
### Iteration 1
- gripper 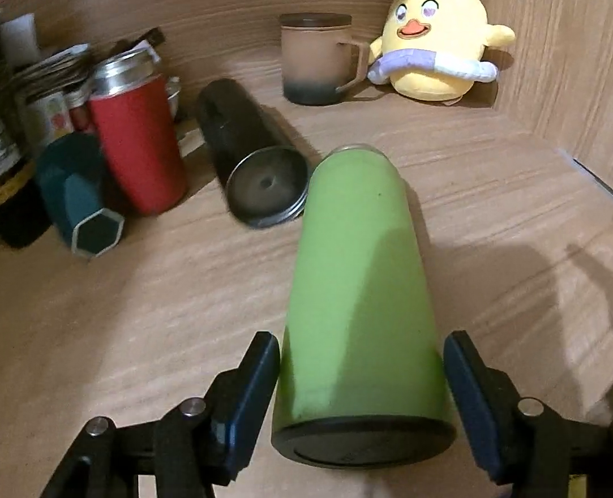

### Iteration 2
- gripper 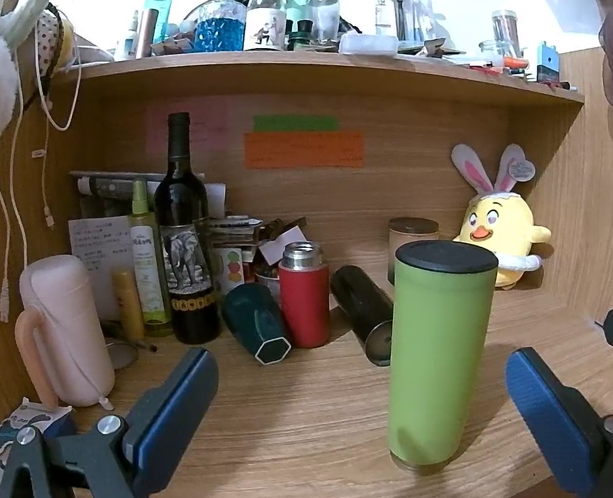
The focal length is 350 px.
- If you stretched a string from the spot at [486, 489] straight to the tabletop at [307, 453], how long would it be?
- 0.153 metres
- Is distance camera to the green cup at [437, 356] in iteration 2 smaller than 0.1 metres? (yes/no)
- No
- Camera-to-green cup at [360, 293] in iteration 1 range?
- 0.119 metres
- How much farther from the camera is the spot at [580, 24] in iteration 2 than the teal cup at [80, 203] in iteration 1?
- 0.176 metres
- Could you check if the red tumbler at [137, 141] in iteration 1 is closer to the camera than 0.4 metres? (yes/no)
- Yes
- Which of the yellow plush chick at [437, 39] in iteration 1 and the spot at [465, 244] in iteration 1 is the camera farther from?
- The yellow plush chick at [437, 39] in iteration 1
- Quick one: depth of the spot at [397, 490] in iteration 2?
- 0.214 metres
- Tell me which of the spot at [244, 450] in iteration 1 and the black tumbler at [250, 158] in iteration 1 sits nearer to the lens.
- The spot at [244, 450] in iteration 1
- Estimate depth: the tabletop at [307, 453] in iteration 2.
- 0.263 metres
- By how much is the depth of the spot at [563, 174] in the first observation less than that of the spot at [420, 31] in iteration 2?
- 0.211 metres
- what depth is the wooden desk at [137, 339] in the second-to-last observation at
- 0.185 metres
